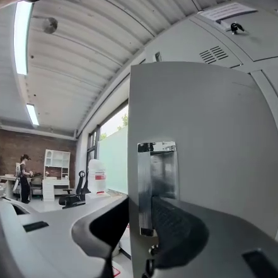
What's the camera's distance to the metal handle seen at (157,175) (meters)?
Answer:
0.099
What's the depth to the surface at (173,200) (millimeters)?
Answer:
84
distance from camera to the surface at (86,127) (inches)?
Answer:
118.3
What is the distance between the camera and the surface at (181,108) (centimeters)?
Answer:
11.3
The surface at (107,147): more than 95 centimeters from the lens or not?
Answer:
Yes
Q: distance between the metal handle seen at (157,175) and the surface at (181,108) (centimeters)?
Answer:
8.7
